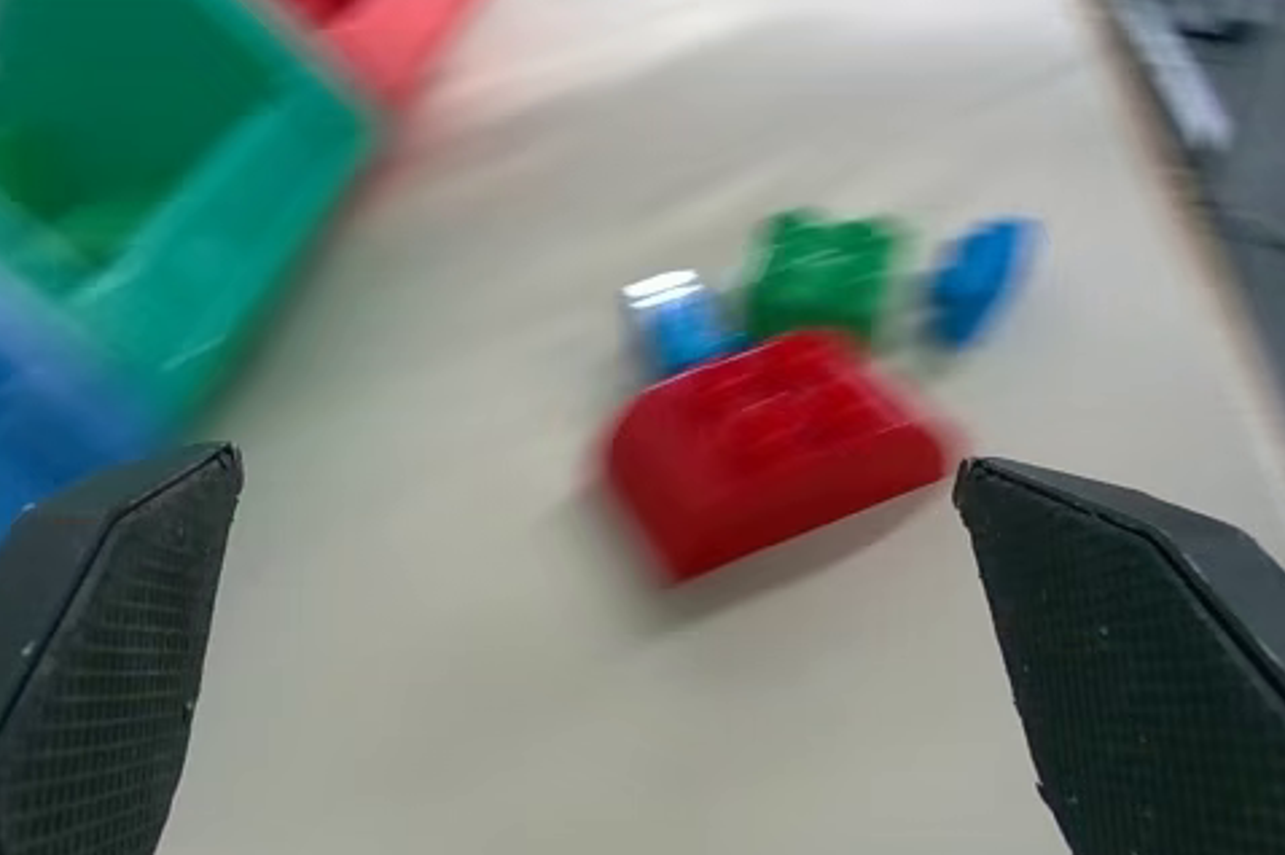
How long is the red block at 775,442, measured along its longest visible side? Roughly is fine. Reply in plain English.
Measured end to end, the red block at 775,442 is approximately 6 centimeters.

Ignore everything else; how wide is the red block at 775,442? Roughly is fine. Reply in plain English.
The width of the red block at 775,442 is 4 centimeters.

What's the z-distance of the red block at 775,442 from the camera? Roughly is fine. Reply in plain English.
The red block at 775,442 has a depth from the camera of 19 centimeters.

